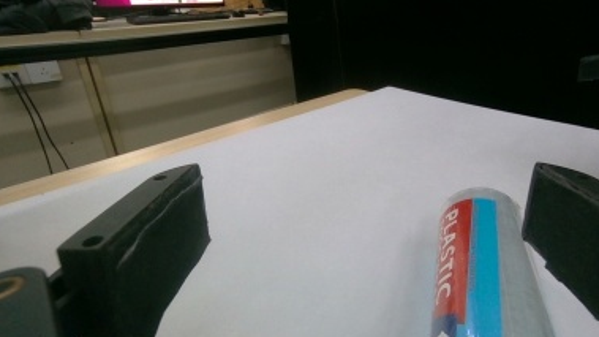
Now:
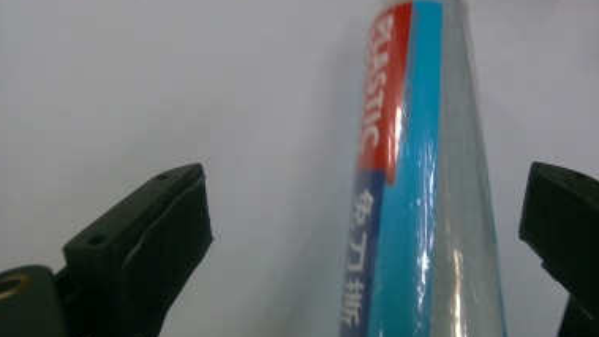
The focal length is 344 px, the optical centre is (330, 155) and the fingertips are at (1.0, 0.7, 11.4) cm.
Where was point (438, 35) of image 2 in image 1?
[495, 221]
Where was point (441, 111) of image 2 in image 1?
[501, 273]
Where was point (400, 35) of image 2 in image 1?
[464, 221]
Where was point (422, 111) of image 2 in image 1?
[485, 272]
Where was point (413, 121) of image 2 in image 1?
[478, 278]
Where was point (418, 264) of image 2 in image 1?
out of view
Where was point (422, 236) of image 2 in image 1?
out of view
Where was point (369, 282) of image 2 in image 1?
out of view
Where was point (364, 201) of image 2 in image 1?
out of view
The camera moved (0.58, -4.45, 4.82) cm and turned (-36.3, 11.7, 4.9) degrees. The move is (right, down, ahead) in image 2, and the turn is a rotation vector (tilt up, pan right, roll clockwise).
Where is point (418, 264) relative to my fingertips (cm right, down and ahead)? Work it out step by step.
In image 1: out of view, so can't triangulate
Depth ≈ 11.6 cm
Right of the camera = (x - centre x) · depth / focal length = (418 - 330) · 11.6 / 344 = 3.0 cm
Down from the camera = (y - centre y) · depth / focal length = (264 - 155) · 11.6 / 344 = 3.7 cm
From the fingertips = (right, down, depth) - fingertips = (3.0, 3.7, 11.6) - (1.0, 0.7, 11.4) = (2.0, 3.0, 0.2) cm
Is that point where the fingertips would close? no
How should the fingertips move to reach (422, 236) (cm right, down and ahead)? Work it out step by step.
In image 1: out of view, so can't triangulate
Depth ≈ 12.0 cm
Right of the camera = (x - centre x) · depth / focal length = (422 - 330) · 12.0 / 344 = 3.2 cm
Down from the camera = (y - centre y) · depth / focal length = (236 - 155) · 12.0 / 344 = 2.8 cm
From the fingertips = (right, down, depth) - fingertips = (3.2, 2.8, 12.0) - (1.0, 0.7, 11.4) = (2.2, 2.1, 0.6) cm
Is that point where the fingertips would close? no
